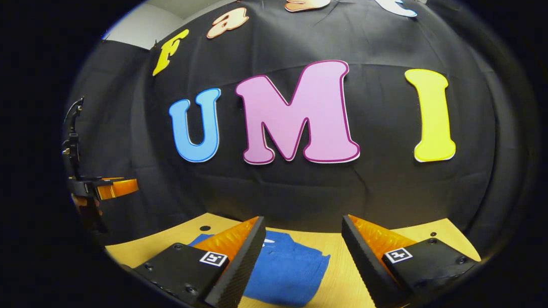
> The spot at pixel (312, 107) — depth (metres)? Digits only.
0.402
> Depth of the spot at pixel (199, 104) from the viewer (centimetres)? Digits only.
58.8
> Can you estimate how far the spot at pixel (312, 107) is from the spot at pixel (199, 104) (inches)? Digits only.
18.3
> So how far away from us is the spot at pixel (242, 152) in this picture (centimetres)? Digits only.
54.2
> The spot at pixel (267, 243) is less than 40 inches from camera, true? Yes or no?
yes
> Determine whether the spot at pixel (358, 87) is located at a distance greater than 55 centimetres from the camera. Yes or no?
no
